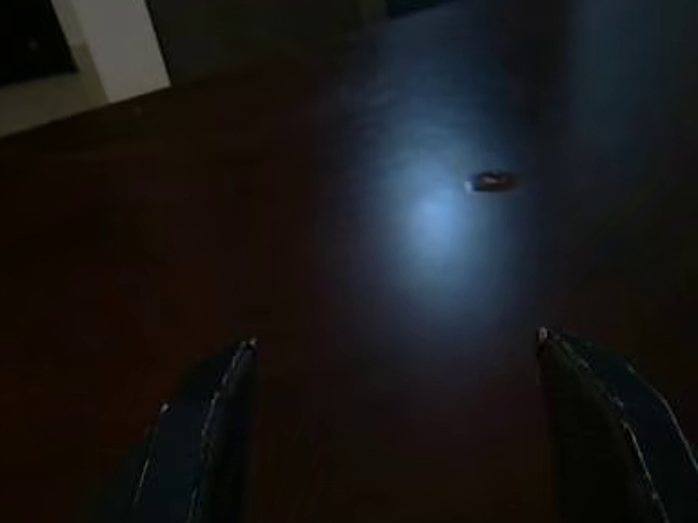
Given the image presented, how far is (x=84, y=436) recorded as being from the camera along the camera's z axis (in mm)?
309

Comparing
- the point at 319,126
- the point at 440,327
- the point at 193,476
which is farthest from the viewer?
the point at 319,126

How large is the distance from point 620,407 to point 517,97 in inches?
16.40

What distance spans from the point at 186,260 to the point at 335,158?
0.115 metres

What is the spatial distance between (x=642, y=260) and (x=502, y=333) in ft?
0.262

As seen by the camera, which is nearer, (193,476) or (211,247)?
(193,476)

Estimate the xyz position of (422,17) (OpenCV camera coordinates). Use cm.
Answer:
(5.8, -19.5, 59.0)

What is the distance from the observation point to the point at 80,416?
12.55 inches

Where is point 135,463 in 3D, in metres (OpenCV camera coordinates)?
(-0.023, 0.022, 0.078)

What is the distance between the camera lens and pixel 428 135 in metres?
0.455

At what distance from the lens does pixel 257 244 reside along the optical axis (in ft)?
1.299

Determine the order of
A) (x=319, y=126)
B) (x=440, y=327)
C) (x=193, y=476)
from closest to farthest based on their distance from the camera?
(x=193, y=476) < (x=440, y=327) < (x=319, y=126)

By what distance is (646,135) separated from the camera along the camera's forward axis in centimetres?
42.4

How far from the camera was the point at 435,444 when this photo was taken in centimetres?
28.0

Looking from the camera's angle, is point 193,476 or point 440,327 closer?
point 193,476

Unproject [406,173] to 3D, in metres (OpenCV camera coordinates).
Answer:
(0.032, -0.051, 0.427)

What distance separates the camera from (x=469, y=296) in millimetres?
341

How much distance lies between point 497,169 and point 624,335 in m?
0.138

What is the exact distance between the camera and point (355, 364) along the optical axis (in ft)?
1.038

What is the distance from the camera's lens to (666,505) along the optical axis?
0.073 metres

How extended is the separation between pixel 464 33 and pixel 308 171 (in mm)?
200

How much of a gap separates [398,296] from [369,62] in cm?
25.5

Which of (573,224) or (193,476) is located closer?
(193,476)
